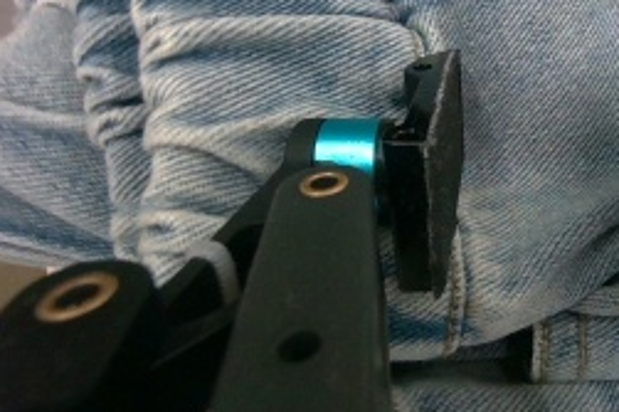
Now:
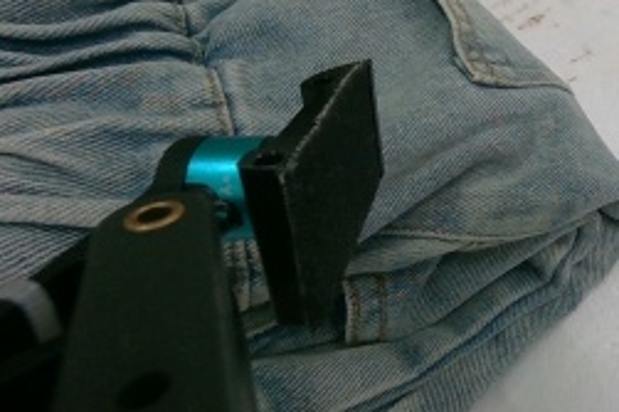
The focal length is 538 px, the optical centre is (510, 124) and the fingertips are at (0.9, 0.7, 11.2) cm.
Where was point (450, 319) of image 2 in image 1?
out of view
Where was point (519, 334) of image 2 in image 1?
out of view
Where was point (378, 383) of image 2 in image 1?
out of view
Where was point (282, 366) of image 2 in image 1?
[460, 399]
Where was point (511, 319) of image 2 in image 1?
out of view
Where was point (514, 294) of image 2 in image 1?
out of view
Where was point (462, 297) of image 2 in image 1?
out of view
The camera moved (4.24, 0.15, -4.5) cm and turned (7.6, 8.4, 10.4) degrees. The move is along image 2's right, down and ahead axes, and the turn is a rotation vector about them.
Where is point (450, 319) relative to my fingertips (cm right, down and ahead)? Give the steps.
Match in image 1: out of view, so can't triangulate
Estimated depth ~ 15.2 cm
Right of the camera = (x - centre x) * depth / focal length = (450 - 510) * 15.2 / 538 = -1.7 cm
Down from the camera = (y - centre y) * depth / focal length = (319 - 124) * 15.2 / 538 = 5.5 cm
Offset = (right, down, depth) - fingertips = (-1.7, 5.5, 15.2) - (0.9, 0.7, 11.2) = (-2.6, 4.8, 4.0) cm
Between the fingers? no
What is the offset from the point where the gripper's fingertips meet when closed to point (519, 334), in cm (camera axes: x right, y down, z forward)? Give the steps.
Match in image 1: out of view, so can't triangulate
Estimated depth ~ 15.7 cm
Right of the camera = (x - centre x) * depth / focal length = (519 - 510) * 15.7 / 538 = 0.3 cm
Down from the camera = (y - centre y) * depth / focal length = (334 - 124) * 15.7 / 538 = 6.1 cm
Offset = (right, down, depth) - fingertips = (0.3, 6.1, 15.7) - (0.9, 0.7, 11.2) = (-0.6, 5.4, 4.5) cm
Between the fingers? no
